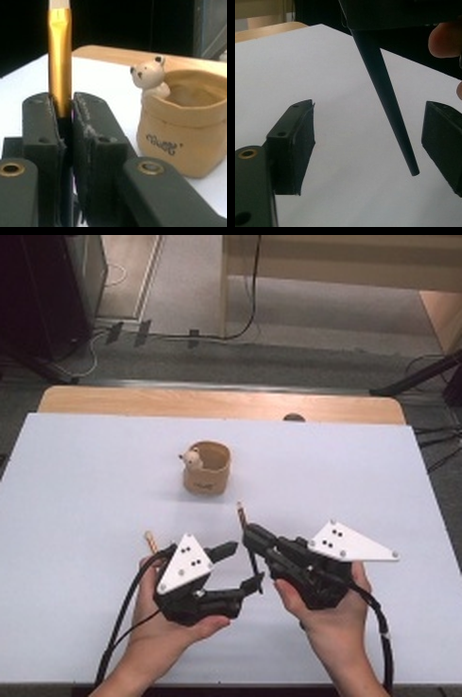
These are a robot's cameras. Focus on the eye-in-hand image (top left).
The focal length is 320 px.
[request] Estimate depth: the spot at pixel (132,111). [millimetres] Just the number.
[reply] 423
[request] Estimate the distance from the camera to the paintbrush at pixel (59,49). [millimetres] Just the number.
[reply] 102
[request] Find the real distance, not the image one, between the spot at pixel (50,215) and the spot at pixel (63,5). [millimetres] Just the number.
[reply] 67
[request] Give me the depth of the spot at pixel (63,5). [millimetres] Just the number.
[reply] 106
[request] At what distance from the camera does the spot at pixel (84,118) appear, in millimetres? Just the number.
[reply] 92
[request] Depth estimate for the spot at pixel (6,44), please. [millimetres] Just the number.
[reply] 1266
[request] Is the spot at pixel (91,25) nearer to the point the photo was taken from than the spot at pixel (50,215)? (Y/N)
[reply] N
